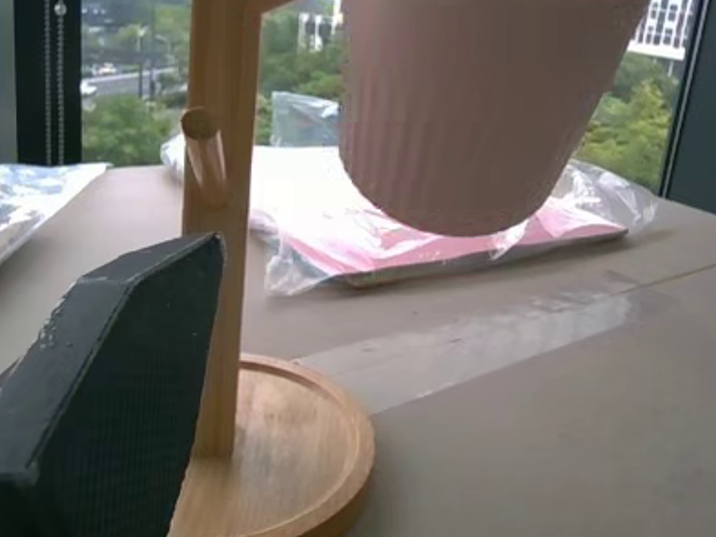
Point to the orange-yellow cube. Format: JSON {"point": null}
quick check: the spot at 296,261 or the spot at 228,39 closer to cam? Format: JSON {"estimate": "spot at 228,39"}
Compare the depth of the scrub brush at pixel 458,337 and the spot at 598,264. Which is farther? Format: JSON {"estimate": null}
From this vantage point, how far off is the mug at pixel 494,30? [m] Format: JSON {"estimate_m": 0.161}
